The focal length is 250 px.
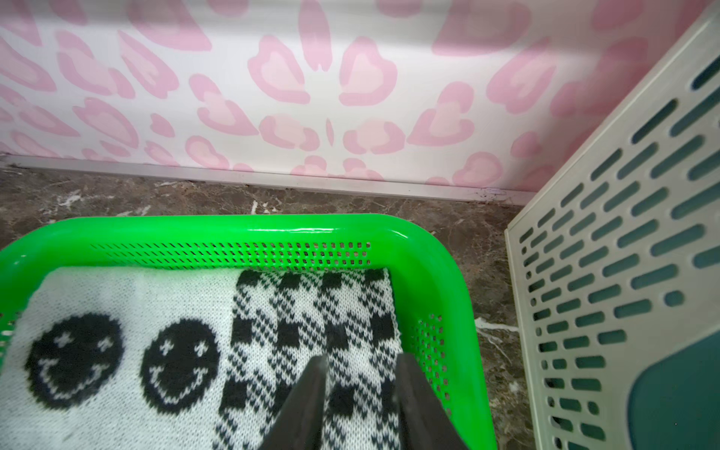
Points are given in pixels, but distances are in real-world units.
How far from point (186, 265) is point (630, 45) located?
1.362 feet

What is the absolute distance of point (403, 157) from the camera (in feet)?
1.06

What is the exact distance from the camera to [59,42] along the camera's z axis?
25.7 cm

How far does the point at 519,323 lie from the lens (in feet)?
0.81

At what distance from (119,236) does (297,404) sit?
0.757 feet

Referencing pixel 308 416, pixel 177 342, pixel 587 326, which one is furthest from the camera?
pixel 177 342

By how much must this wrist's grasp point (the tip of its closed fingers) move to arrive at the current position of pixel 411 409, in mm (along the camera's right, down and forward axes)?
(14, -3, -25)

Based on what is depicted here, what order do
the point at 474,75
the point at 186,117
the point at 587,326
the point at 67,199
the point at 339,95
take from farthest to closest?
the point at 67,199, the point at 186,117, the point at 339,95, the point at 474,75, the point at 587,326

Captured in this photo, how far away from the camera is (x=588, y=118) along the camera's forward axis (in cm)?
25.1

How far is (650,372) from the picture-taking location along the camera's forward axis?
5.20 inches

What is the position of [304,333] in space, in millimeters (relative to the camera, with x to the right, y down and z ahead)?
(-42, 79, 200)

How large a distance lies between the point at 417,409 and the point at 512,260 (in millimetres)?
255

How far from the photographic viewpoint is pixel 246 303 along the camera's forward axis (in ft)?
0.68

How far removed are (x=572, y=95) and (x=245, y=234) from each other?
31.8cm

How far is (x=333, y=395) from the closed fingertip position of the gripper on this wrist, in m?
0.11

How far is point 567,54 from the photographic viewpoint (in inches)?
8.27

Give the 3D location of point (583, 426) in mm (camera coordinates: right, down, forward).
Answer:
(150, 124, 167)

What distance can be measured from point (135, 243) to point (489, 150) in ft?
1.21

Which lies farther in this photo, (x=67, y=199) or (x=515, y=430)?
(x=67, y=199)

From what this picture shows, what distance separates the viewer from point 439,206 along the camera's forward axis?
31.6cm

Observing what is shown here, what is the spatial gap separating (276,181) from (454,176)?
0.806ft

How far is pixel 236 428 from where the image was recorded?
0.18 meters

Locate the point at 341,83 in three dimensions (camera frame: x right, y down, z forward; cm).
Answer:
(-1.6, -13.5, 25.5)

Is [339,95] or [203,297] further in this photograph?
[339,95]

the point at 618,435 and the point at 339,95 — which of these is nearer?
the point at 618,435

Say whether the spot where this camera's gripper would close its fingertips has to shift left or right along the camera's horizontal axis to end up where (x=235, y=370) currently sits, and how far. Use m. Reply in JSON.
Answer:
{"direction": "left", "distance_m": 0.095}

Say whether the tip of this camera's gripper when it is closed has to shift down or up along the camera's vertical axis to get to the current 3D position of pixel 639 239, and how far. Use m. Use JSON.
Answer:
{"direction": "up", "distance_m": 0.044}
